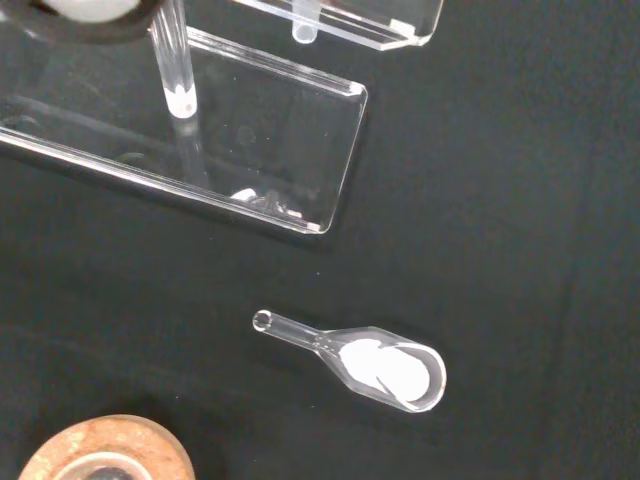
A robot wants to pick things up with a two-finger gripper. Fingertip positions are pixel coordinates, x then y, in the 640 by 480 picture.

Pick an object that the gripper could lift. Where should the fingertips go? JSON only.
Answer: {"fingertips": [[335, 296], [434, 435]]}

